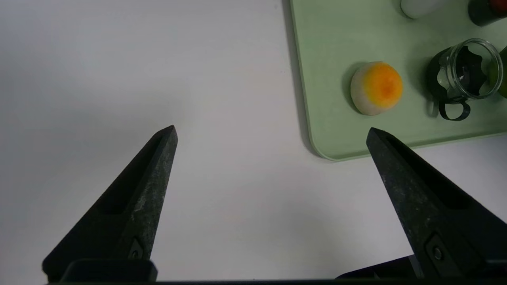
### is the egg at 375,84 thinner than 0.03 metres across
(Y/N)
N

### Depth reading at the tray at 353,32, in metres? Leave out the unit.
0.332

